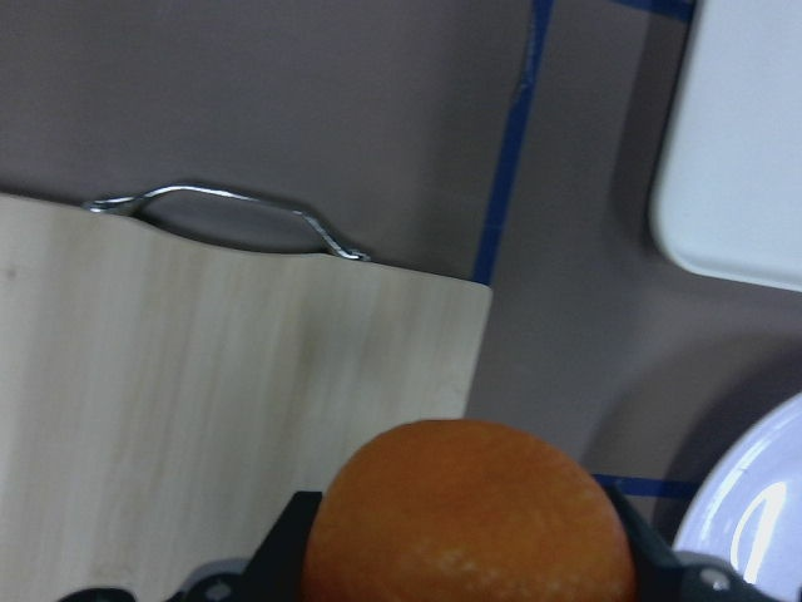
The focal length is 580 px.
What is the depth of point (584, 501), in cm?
11.8
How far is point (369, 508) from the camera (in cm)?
11.3
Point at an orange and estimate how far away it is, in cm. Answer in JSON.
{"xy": [469, 513], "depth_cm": 10.9}
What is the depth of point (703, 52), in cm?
27.7
